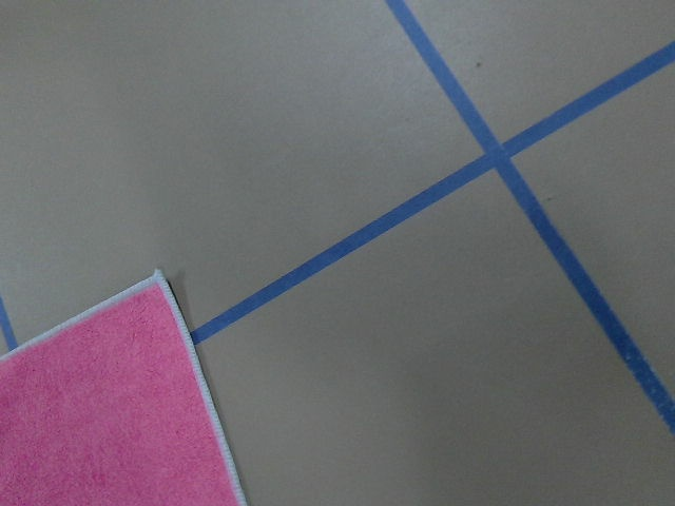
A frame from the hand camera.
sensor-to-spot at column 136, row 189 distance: 34.2 cm
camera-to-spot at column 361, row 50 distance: 31.5 cm
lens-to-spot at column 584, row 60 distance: 28.3 cm
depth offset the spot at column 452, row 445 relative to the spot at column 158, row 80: -7.2 cm
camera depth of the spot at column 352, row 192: 30.6 cm
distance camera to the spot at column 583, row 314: 26.8 cm
